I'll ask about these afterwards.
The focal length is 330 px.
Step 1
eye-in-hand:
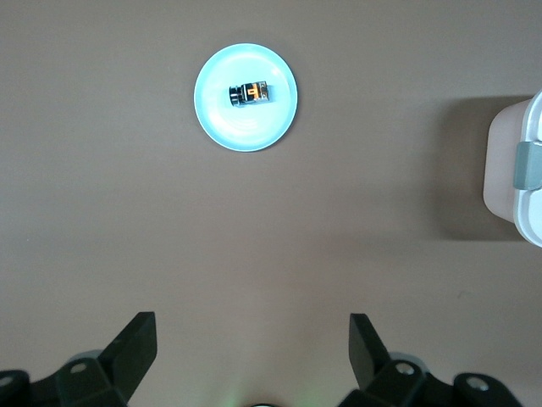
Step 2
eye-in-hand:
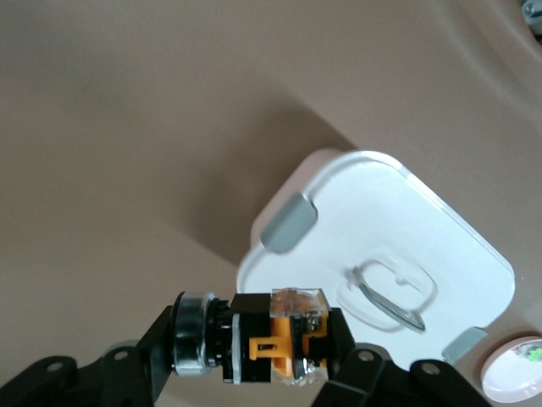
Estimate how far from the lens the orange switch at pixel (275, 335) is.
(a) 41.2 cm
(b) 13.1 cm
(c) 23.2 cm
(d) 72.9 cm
(b) 13.1 cm
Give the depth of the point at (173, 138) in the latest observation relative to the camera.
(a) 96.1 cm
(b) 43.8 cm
(b) 43.8 cm
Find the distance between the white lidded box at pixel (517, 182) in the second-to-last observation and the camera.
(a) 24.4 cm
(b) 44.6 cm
(b) 44.6 cm
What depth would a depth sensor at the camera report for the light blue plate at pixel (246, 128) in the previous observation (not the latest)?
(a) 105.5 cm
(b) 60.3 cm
(b) 60.3 cm
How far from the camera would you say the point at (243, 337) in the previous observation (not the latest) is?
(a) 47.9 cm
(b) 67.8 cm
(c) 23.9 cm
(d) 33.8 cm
(b) 67.8 cm
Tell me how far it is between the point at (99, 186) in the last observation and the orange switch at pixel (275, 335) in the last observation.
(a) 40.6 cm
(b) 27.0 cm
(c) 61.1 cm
(a) 40.6 cm
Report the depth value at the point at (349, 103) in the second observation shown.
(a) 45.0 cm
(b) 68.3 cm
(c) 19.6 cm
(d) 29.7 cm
(a) 45.0 cm
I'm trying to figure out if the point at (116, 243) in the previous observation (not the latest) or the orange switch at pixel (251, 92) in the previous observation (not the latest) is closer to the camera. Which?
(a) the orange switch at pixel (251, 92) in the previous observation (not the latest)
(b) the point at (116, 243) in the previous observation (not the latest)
(a) the orange switch at pixel (251, 92) in the previous observation (not the latest)
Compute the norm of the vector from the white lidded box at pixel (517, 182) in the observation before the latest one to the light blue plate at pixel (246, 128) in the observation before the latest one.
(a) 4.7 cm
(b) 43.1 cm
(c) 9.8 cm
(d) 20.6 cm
(b) 43.1 cm
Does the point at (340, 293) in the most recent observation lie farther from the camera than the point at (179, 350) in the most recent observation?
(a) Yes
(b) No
(a) Yes
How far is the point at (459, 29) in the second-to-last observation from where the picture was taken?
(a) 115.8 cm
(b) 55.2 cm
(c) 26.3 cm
(b) 55.2 cm
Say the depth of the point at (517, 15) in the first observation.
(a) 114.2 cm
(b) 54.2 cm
(b) 54.2 cm
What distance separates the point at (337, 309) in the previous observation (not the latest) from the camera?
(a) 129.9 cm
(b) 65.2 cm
(b) 65.2 cm
